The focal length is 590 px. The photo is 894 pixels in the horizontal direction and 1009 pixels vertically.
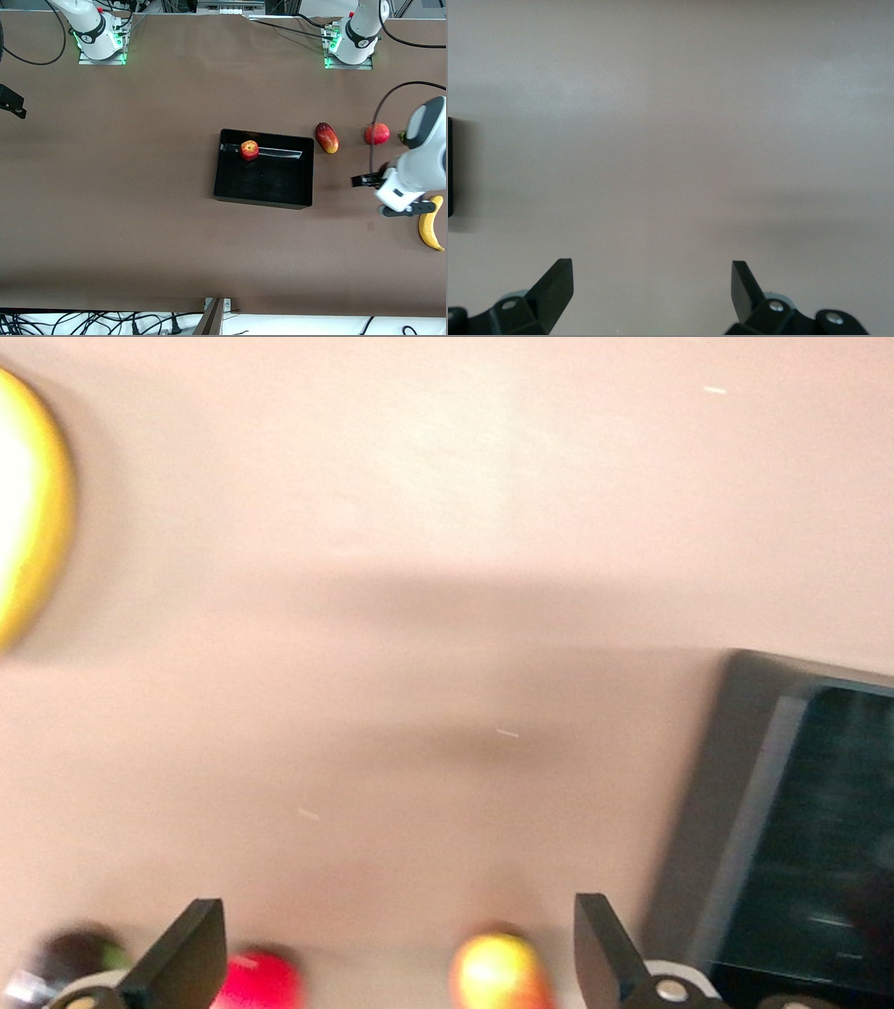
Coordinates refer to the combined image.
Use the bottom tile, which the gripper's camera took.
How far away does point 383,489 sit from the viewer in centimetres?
34.4

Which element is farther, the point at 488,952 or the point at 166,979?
the point at 488,952

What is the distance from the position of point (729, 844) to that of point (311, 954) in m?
0.31

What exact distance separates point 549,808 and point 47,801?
354mm

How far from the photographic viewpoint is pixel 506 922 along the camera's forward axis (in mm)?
421

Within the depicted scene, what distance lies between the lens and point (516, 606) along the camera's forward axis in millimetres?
359

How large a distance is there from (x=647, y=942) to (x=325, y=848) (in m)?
0.22

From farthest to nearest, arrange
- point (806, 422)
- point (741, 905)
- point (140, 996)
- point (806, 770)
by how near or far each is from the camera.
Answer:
point (741, 905), point (806, 770), point (806, 422), point (140, 996)

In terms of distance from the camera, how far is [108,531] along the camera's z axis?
14.09 inches

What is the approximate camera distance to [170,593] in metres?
0.37

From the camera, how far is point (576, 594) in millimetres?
356

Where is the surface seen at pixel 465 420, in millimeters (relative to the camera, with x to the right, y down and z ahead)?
(10, -140, 331)

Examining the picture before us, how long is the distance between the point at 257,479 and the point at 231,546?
0.04 m

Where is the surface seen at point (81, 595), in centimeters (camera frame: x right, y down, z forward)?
(-23.1, -4.8, 37.0)

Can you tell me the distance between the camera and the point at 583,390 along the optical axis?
324 millimetres

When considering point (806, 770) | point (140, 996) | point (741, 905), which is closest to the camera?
point (140, 996)

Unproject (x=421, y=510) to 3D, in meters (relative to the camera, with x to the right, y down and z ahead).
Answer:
(-0.015, -0.094, 0.346)

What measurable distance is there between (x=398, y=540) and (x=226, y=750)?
18.1cm

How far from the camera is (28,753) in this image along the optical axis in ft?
1.32

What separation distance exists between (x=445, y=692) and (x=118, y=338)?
0.896 ft

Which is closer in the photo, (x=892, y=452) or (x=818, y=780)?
(x=892, y=452)

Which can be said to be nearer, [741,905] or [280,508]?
[280,508]

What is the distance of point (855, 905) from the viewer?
1.318 feet
